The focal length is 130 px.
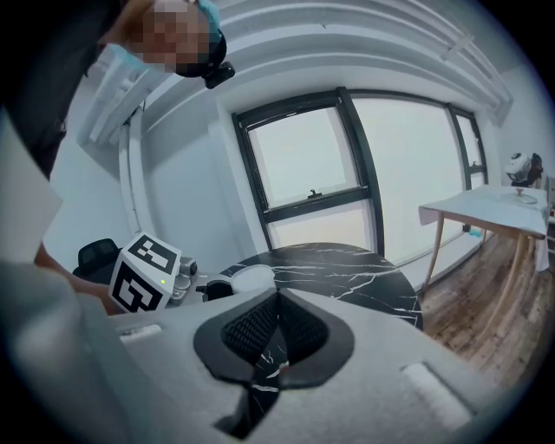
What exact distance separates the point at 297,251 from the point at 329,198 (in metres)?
0.539

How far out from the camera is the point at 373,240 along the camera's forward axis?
1.011 m

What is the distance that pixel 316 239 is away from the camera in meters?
1.080

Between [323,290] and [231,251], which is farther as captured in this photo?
[231,251]

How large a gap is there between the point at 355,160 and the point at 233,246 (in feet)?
3.663

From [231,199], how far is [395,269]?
811 mm

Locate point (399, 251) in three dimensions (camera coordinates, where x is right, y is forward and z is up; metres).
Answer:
(1.192, 1.011, -0.289)

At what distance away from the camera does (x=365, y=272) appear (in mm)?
356

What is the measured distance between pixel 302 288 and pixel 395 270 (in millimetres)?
301

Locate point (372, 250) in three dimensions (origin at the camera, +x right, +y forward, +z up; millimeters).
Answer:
(857, 1039, -260)

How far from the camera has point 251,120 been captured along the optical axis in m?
0.886

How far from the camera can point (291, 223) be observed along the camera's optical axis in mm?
1068

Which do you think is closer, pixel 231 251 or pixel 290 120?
pixel 231 251

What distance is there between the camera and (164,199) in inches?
31.11

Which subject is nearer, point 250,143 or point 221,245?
point 221,245

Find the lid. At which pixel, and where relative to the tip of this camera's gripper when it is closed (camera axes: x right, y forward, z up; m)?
(252, 280), offset (-0.027, 0.055, -0.024)

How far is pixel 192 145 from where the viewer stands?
0.700m

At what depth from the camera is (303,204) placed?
0.996 meters
